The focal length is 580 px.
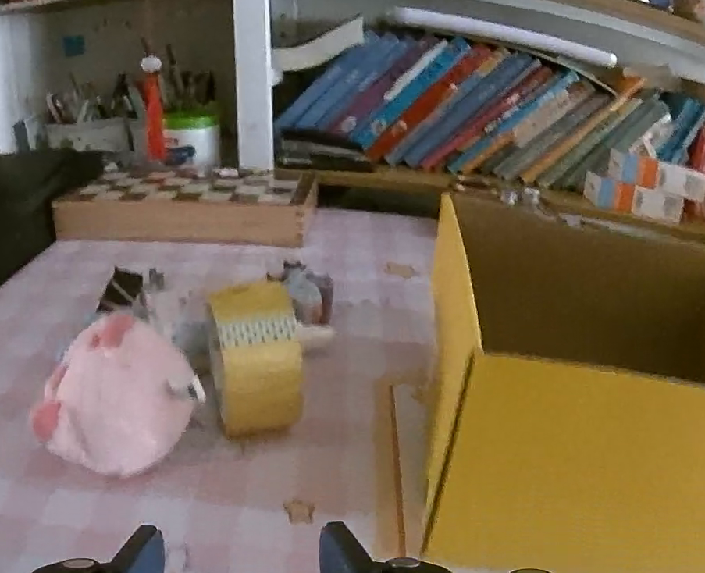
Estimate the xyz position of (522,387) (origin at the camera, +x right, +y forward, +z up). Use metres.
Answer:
(0.065, 0.211, -0.035)

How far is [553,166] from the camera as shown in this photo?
0.791 m

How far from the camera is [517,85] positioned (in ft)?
2.466

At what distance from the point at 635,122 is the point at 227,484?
75.7 centimetres

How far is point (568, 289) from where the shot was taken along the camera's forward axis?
417 mm

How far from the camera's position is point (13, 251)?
540 mm

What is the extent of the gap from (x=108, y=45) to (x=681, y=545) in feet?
3.469

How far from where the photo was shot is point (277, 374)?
29.9cm

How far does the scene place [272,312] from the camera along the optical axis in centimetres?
30.8

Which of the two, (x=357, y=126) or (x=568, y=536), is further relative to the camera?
(x=357, y=126)

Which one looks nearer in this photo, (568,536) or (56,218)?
(568,536)

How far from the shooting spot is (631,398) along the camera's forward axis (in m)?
0.210

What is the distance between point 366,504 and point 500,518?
0.078 m

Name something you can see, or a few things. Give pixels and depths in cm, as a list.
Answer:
- tape roll (254, 358): 29.5 cm
- yellow box (625, 452): 22.1 cm
- plush (119, 405): 26.1 cm

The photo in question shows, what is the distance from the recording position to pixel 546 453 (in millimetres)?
223

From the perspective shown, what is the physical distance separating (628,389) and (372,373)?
0.217 metres

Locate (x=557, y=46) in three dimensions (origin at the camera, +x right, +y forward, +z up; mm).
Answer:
(282, 708, 329)

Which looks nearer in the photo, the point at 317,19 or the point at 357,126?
the point at 357,126
